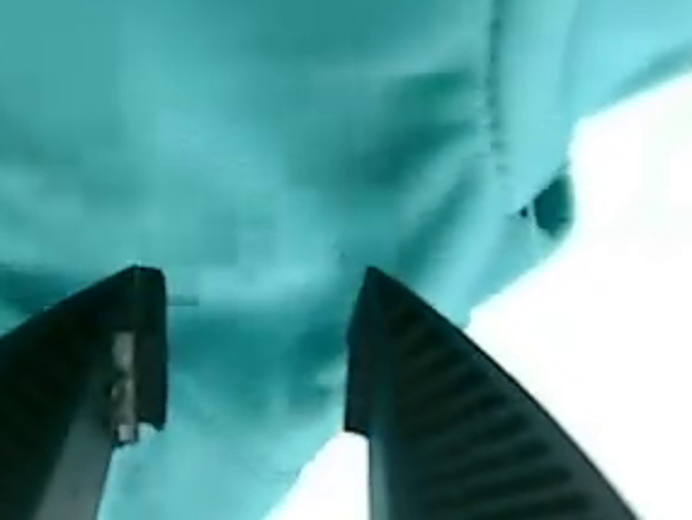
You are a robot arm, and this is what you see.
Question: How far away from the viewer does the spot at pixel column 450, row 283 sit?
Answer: 148 millimetres, roughly.

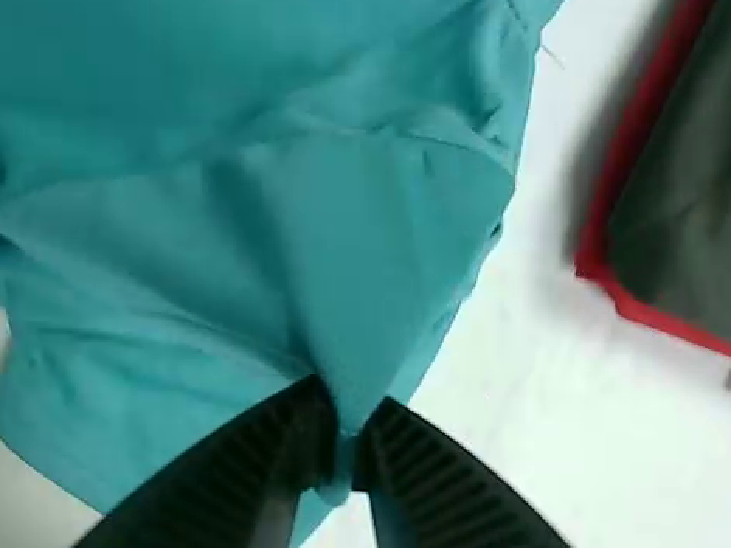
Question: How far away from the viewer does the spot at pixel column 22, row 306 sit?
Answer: 230 millimetres, roughly.

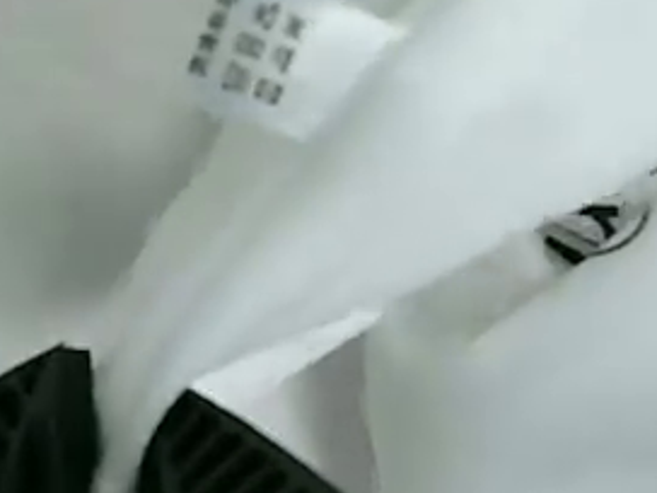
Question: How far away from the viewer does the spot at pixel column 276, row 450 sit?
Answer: 115 millimetres, roughly.

